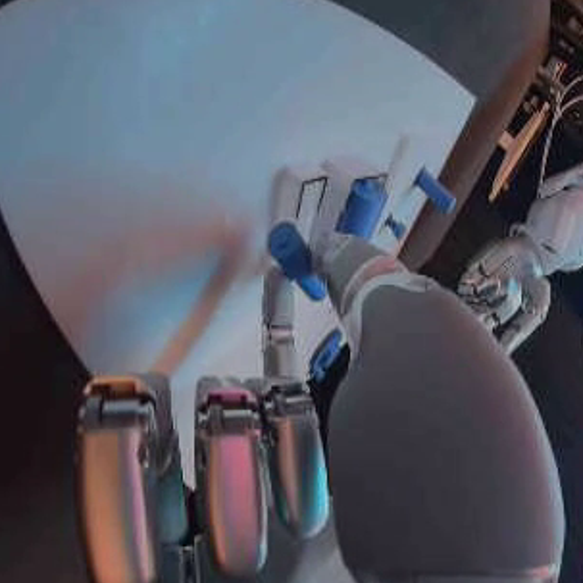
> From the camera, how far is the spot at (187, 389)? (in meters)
Approximately 0.168 meters.
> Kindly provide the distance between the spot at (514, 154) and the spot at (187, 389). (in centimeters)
183.4 centimeters or so.
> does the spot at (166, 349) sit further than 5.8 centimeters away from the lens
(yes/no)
Yes.
